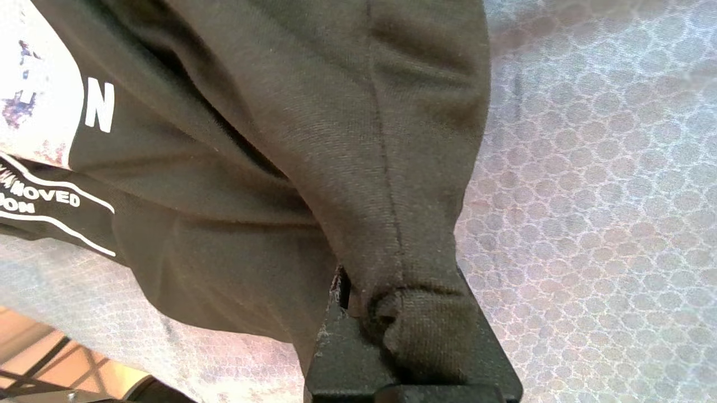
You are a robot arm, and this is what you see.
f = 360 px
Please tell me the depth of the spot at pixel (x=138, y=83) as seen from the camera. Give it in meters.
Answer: around 0.132 m
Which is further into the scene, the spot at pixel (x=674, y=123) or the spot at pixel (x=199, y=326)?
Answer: the spot at pixel (x=199, y=326)
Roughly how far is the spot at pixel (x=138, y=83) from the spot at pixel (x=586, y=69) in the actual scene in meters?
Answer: around 0.160 m
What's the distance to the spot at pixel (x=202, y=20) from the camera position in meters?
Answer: around 0.111 m
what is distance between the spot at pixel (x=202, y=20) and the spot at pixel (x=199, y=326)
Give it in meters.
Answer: around 0.152 m
